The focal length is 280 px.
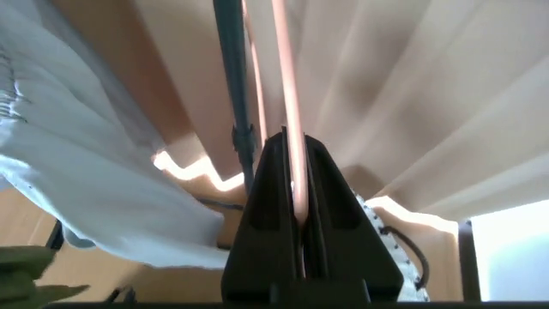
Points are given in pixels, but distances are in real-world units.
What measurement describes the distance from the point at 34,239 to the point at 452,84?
1.380 metres

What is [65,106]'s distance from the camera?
9.01 inches

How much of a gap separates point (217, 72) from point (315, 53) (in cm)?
20.1

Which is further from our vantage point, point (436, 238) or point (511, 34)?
point (436, 238)

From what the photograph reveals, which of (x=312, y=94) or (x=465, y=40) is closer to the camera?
(x=465, y=40)

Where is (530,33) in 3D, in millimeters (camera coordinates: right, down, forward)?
(358, -170, 387)

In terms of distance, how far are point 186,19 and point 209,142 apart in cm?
45.4

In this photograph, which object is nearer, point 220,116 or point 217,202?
point 220,116

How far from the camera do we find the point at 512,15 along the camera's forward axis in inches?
14.31

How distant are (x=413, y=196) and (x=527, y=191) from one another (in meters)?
0.307

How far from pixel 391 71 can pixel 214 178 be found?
32.56 inches

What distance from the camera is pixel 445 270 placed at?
41.52 inches

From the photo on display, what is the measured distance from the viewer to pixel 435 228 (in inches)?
43.71

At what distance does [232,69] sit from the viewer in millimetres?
212

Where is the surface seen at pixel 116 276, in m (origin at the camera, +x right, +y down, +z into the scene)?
(-0.562, 0.432, 0.988)

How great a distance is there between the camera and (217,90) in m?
0.595

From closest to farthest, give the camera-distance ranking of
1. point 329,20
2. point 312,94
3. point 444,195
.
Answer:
point 329,20 → point 312,94 → point 444,195

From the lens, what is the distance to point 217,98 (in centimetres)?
62.3

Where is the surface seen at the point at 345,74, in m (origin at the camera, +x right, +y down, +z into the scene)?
(0.125, -0.142, 0.488)

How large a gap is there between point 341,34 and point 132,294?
1048 mm

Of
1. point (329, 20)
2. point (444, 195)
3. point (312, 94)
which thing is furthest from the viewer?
point (444, 195)

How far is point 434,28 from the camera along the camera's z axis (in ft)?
1.261

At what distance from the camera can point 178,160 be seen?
3.389ft
